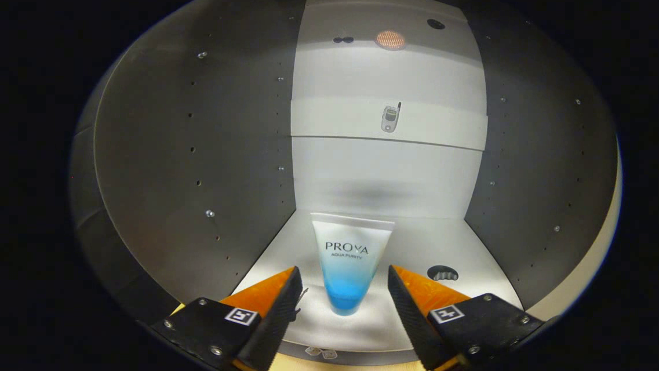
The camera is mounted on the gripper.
From the camera, how far is the small flip phone near [390, 119]? Answer in a sentence. The distance between the camera and the small flip phone near [390, 119] comes out to 26.7 centimetres.
How far is the spot at pixel [418, 126] from where the picture was taken? Answer in a sentence. Along the camera's viewing axis, the spot at pixel [418, 126] is 26.0 centimetres out.
Quick check: how far is the spot at pixel [246, 159] from the small flip phone near [390, 119]? Answer in a sentence. The straight-line distance between the spot at pixel [246, 159] and the small flip phone near [390, 119] is 21.6 centimetres.
I'd like the distance from the camera to the spot at pixel [315, 303]. Answer in a sentence. The spot at pixel [315, 303] appears at a camera distance of 15.5 centimetres.
Check whether the spot at pixel [245, 133] lies at a greater depth than the spot at pixel [317, 168]. Return a boolean. false
distance from the spot at pixel [315, 303] to the spot at pixel [452, 81]? Answer in a sentence. In the real scene, the spot at pixel [315, 303] and the spot at pixel [452, 81] are separated by 40.2 centimetres, point to point.
i need the depth for the spot at pixel [349, 142]
Answer in a sentence. From the look of it, the spot at pixel [349, 142] is 29.4 centimetres from the camera.
From the camera, how far is the spot at pixel [246, 159]? Answer in a sentence. The spot at pixel [246, 159] is at a depth of 19.6 centimetres.
